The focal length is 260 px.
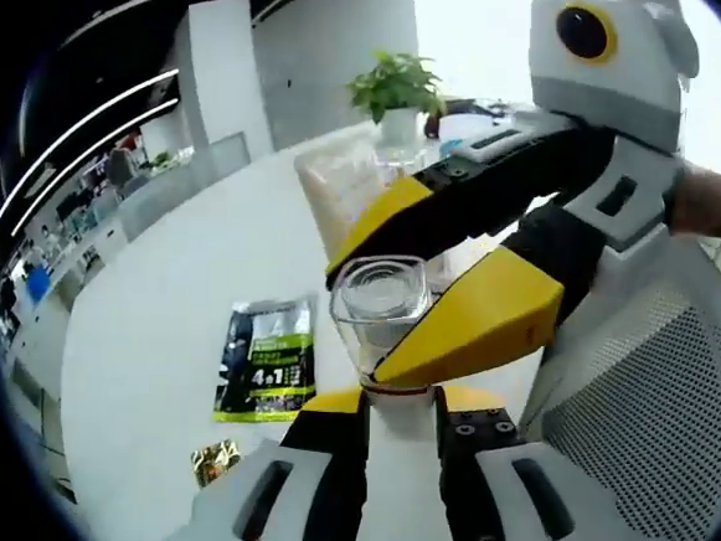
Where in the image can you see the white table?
(156, 341)

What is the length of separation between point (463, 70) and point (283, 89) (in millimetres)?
2024

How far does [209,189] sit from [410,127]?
802 millimetres

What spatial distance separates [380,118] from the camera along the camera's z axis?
2.544 feet

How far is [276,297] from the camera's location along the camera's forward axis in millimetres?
324

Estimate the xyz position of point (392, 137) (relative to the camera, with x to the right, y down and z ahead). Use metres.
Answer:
(0.103, -0.474, 0.844)

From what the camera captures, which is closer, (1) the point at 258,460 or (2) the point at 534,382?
(1) the point at 258,460

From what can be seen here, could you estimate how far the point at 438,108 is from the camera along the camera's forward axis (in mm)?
790

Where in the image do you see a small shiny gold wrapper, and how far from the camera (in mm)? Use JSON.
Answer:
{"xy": [215, 462], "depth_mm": 164}

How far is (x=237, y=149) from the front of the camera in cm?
160.3

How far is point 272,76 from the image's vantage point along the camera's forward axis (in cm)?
235.1

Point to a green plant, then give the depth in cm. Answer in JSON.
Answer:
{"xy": [396, 91], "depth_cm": 70.8}

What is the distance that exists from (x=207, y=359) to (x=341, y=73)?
8.658 feet

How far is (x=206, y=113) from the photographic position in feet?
5.919

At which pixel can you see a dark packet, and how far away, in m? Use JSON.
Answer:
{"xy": [266, 360], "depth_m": 0.248}

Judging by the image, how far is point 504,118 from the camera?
0.842 meters

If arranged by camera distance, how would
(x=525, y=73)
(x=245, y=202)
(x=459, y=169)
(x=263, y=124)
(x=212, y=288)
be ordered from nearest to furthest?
(x=459, y=169)
(x=212, y=288)
(x=245, y=202)
(x=525, y=73)
(x=263, y=124)

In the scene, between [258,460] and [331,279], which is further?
[331,279]

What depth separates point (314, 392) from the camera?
213mm

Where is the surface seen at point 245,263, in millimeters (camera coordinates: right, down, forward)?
(-190, -11, 402)

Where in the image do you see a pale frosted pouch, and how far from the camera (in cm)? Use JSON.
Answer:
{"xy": [340, 192], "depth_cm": 12.5}

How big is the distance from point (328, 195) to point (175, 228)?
29.62 inches
